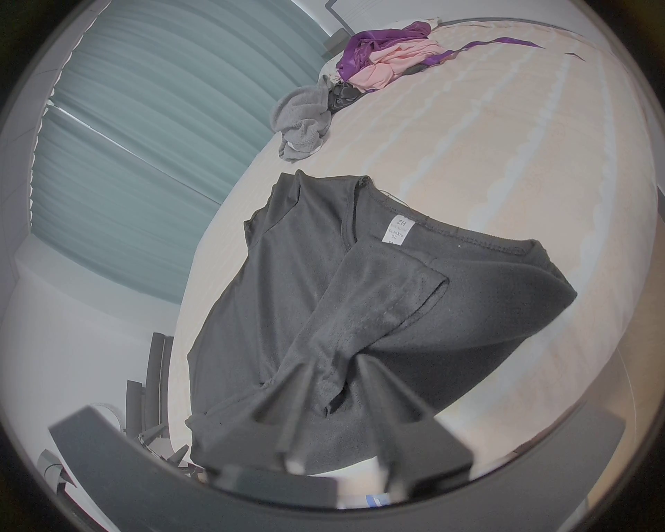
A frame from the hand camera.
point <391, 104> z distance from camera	23.6 cm
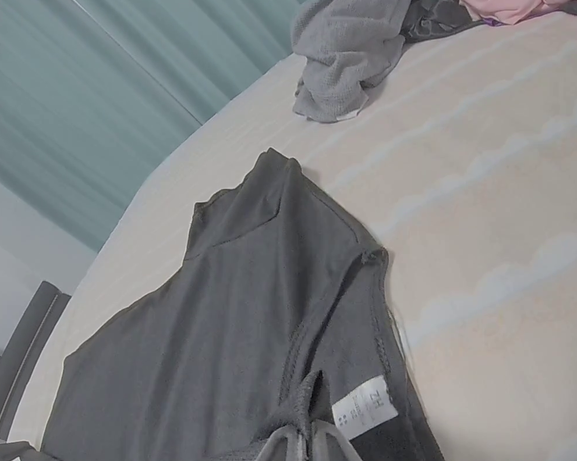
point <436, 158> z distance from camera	19.6 cm
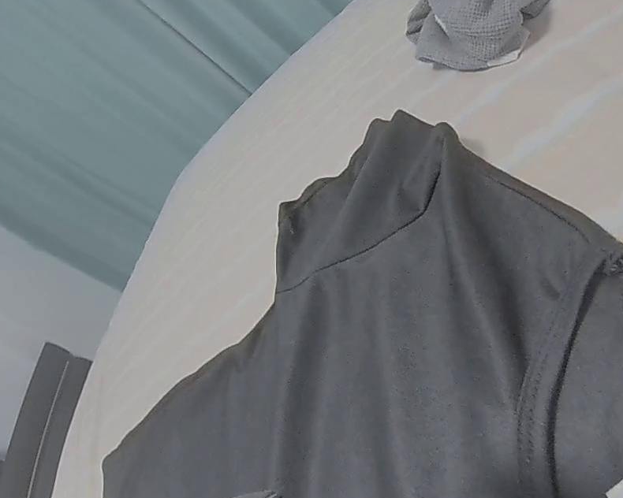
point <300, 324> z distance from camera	26.0 cm
